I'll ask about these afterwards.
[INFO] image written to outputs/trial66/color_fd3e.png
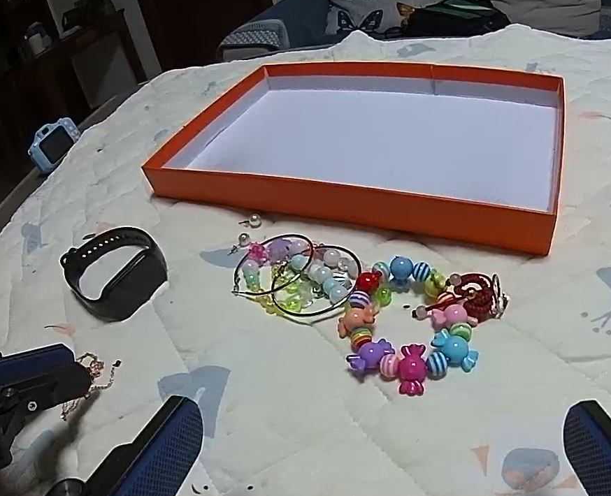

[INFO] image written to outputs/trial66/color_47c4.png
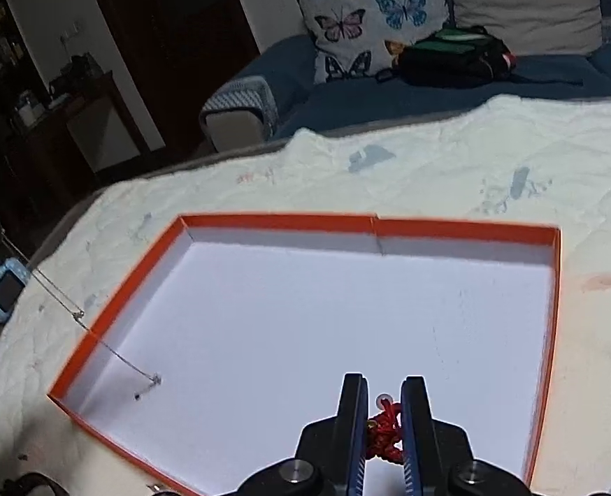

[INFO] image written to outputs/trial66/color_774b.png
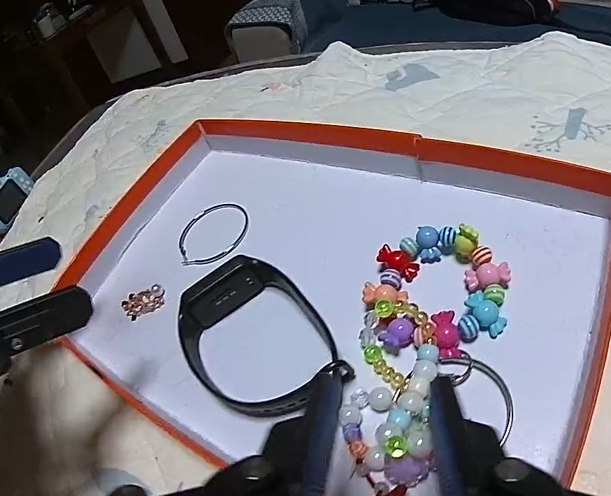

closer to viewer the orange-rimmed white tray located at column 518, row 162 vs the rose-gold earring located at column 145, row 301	the orange-rimmed white tray
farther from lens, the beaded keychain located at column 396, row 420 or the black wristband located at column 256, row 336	the black wristband
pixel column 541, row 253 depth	7 inches
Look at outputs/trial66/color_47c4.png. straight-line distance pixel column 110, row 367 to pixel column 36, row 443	4 inches
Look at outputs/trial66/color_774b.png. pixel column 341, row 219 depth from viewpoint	10 inches
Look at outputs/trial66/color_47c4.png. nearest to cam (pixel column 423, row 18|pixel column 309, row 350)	pixel column 309, row 350
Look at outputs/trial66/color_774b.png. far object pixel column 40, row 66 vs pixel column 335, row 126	pixel column 40, row 66
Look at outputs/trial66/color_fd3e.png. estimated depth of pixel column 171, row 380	8 inches
